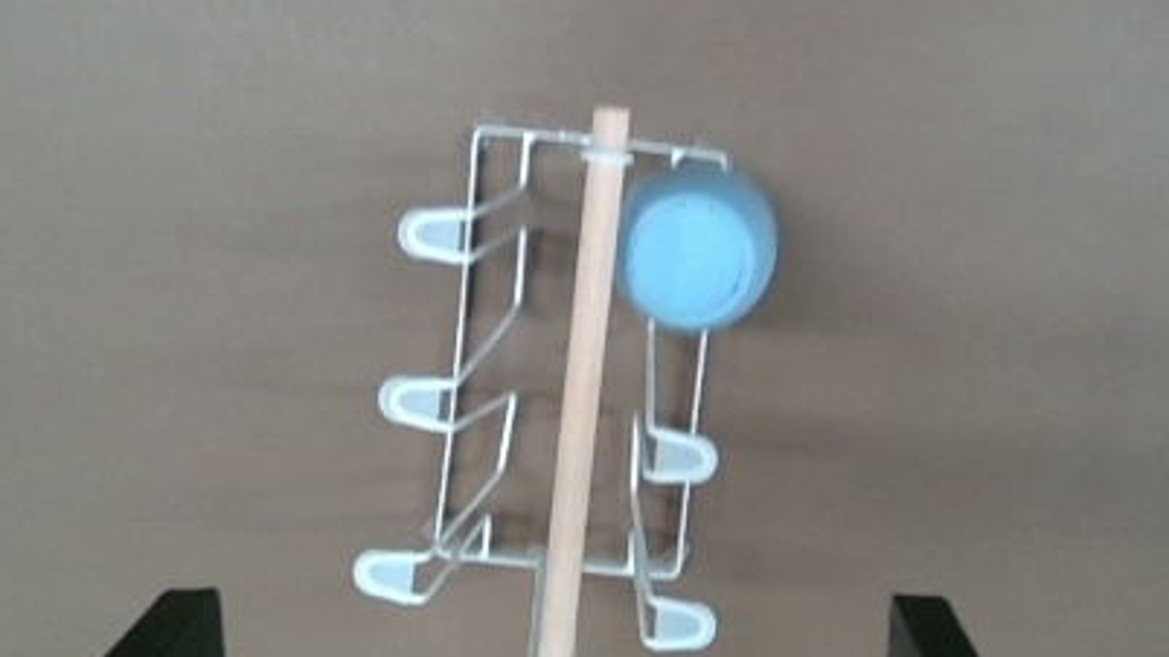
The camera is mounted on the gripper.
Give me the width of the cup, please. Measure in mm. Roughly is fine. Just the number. 62
